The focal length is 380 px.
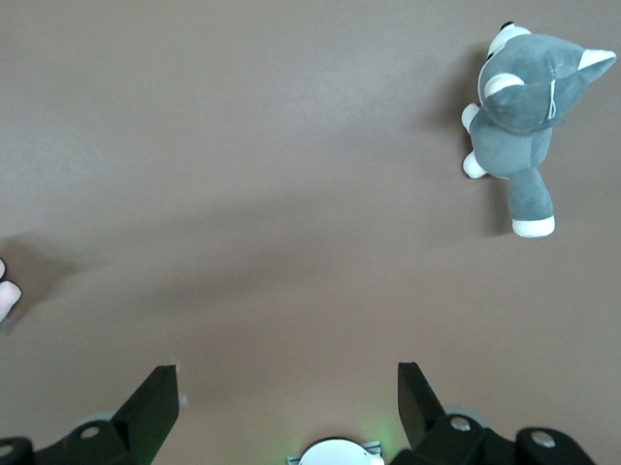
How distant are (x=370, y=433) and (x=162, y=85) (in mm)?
708

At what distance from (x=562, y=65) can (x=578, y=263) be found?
0.367 m

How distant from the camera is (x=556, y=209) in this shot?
60.7 cm

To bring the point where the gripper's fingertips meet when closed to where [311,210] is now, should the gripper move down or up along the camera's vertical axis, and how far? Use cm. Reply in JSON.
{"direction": "up", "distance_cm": 9.7}

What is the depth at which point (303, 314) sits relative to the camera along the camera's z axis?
651 mm

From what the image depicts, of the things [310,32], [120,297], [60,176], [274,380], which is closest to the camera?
[310,32]

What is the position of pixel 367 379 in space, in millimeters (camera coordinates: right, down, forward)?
(99, 266, 684)

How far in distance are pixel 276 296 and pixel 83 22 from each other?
0.504m

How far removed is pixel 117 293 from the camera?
63.9cm

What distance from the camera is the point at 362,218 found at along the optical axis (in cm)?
61.0

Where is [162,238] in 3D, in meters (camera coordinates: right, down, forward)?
(-0.247, 0.008, 0.617)

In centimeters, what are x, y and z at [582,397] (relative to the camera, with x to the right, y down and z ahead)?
(50.4, 30.6, 69.4)

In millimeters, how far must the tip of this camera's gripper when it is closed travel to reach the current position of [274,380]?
563

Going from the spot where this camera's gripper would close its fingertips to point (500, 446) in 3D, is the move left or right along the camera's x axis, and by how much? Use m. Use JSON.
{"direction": "right", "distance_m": 0.062}

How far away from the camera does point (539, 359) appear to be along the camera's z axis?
2.214ft

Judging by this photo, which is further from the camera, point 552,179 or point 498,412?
point 498,412

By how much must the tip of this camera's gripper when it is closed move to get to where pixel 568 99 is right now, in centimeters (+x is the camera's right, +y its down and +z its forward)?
(30.3, -21.4, 26.2)

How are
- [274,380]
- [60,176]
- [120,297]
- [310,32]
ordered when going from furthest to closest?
[274,380] → [120,297] → [60,176] → [310,32]

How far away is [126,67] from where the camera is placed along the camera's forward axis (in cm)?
55.2

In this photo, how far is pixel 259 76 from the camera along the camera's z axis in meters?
0.556

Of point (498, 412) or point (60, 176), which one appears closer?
point (60, 176)

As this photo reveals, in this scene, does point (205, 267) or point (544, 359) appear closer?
point (205, 267)

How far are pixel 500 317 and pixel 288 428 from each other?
0.440 metres

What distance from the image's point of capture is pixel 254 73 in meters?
0.555

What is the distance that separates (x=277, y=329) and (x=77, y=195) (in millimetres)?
396

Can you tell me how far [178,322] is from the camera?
65.4 cm

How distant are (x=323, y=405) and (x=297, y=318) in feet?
0.607
